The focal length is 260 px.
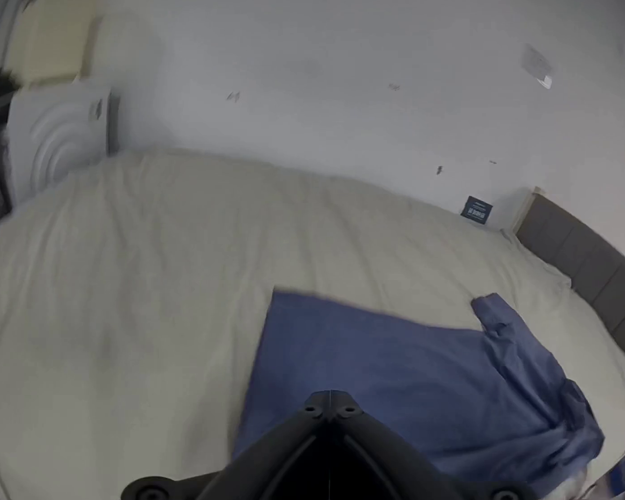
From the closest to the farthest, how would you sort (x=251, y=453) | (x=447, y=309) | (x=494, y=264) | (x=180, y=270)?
(x=251, y=453) → (x=180, y=270) → (x=447, y=309) → (x=494, y=264)

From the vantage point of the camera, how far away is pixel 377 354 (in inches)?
12.03

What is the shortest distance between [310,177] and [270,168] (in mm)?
137

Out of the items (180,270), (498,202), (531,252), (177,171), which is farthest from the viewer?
(498,202)

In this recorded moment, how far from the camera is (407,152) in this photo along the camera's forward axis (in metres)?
1.07

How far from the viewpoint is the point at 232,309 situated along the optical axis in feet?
1.02

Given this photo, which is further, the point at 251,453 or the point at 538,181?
the point at 538,181

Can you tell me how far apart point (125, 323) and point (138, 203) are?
0.30 metres

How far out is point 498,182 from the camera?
109.4 centimetres

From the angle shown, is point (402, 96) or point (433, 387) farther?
point (402, 96)

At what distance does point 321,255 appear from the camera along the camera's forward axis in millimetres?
465

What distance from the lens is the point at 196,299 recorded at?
0.31 m

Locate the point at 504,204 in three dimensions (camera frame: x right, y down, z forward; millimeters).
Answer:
(1056, -287, 1150)

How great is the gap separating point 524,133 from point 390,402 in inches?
56.89

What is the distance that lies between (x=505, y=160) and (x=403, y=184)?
0.59 meters

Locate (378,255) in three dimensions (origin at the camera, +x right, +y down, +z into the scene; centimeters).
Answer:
(13.8, 1.0, 52.8)

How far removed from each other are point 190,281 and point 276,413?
0.693 feet

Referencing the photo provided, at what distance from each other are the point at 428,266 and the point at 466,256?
0.25 metres

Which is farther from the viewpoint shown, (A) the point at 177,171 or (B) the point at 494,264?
(B) the point at 494,264

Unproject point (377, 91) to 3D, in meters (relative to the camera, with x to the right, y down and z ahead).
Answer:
(0.264, -0.683, 0.945)

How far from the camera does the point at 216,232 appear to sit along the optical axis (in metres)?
0.44

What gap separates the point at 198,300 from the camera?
1.007ft

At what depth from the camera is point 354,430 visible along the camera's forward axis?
0.07m
